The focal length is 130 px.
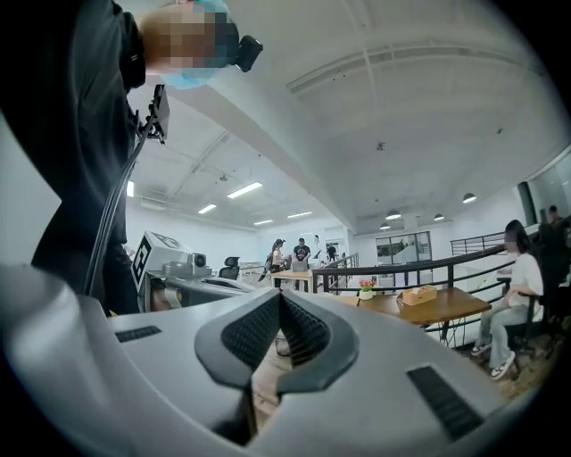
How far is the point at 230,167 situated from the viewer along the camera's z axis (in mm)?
3621

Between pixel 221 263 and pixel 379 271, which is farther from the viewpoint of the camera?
pixel 221 263

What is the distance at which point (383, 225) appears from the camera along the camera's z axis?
20.459 ft

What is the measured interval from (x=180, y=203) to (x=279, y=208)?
4809 mm

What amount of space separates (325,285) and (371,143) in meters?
3.371

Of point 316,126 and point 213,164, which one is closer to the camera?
point 316,126

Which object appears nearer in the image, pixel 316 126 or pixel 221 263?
pixel 316 126

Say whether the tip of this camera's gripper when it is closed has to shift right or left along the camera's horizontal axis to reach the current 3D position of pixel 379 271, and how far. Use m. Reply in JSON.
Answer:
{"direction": "right", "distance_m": 1.049}

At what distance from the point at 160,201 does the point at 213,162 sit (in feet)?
10.568

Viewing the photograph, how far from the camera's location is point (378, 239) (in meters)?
7.443

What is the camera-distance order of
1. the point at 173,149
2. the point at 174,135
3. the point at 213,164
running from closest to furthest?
the point at 174,135
the point at 173,149
the point at 213,164

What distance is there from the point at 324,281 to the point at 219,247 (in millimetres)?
5935

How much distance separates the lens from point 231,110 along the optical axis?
30.12 inches

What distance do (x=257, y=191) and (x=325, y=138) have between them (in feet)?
10.817

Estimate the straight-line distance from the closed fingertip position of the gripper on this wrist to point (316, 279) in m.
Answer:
1.763

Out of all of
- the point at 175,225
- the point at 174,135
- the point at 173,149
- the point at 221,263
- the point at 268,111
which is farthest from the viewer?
the point at 221,263

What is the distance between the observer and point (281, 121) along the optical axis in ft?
4.341

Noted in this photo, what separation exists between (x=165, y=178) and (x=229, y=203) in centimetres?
309.3

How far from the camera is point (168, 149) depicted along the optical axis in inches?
93.60

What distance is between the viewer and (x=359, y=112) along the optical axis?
75.89 inches

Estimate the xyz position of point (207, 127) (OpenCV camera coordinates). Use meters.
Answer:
(-1.458, -1.904, 2.051)

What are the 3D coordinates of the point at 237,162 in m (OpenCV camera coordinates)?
(-1.256, -1.771, 3.422)

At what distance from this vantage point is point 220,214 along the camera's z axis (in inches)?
258.98

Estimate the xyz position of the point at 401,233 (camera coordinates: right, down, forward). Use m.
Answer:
(7.060, 0.436, 6.514)

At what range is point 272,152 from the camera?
124.0cm

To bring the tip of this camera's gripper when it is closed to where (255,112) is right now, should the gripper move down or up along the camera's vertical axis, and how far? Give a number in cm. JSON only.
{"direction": "up", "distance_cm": 100.2}

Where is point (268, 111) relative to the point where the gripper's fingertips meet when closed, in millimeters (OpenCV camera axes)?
(-145, -1206, 1002)
